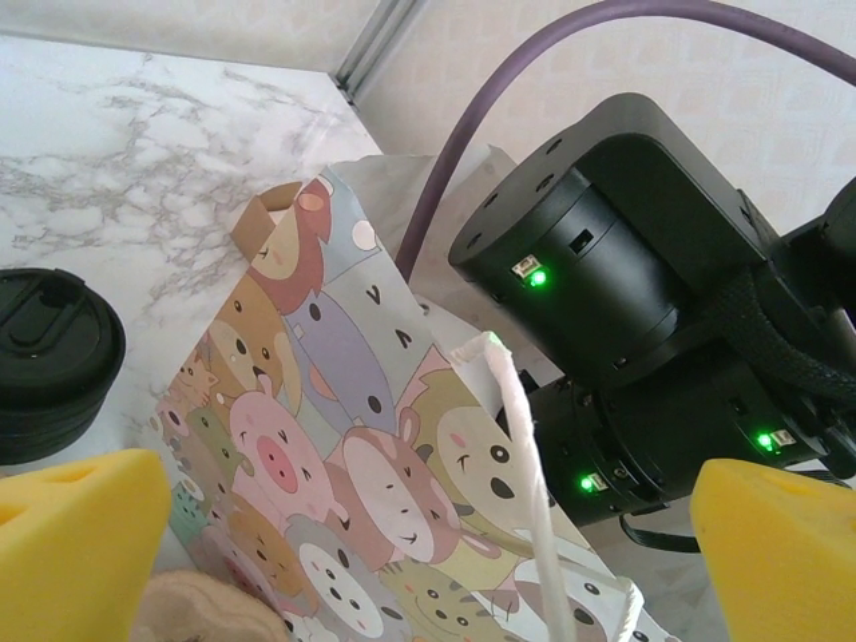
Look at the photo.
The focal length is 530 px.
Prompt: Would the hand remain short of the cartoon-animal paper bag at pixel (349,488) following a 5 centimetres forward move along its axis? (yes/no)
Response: Yes.

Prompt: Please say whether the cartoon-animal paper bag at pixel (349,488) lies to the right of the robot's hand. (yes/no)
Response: No.

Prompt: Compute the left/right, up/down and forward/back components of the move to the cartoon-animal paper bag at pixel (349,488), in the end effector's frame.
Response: Left by 3.0 centimetres, down by 7.5 centimetres, forward by 6.7 centimetres.

